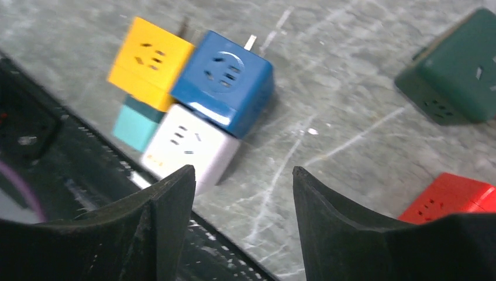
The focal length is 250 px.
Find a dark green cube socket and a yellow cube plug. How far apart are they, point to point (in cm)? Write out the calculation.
Dark green cube socket: at (447, 81), depth ≈ 16.6 cm
Yellow cube plug: at (154, 55), depth ≈ 20.0 cm
Difference across the image ≈ 20.8 cm
Depth difference = 20.0 − 16.6 = 3.4 cm
Straight-line distance = √(difference across the image² + depth difference²) = √(20.8² + 3.4²) = 21.1 cm
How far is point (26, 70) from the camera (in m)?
0.297
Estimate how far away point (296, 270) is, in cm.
24.2
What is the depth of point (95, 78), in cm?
27.9
